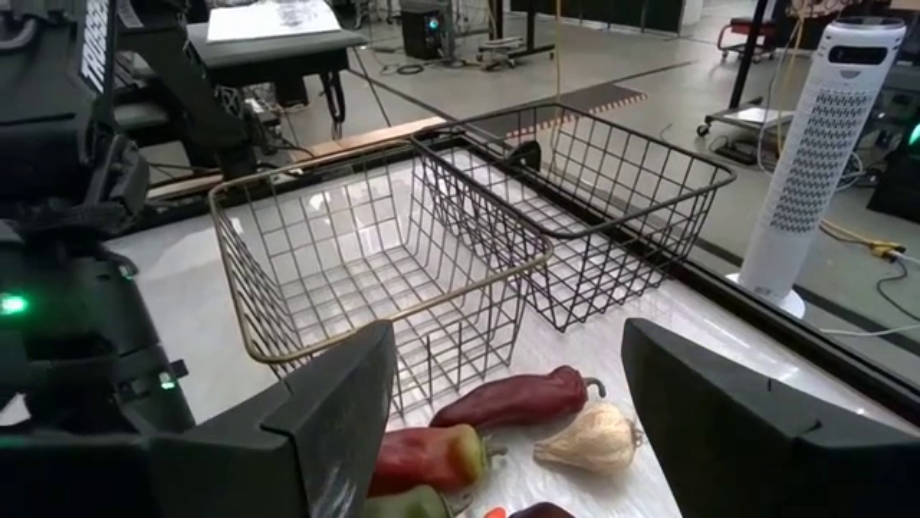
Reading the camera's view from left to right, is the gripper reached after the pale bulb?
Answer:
no
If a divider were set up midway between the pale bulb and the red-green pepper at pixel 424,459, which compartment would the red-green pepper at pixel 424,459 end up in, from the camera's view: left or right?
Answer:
left
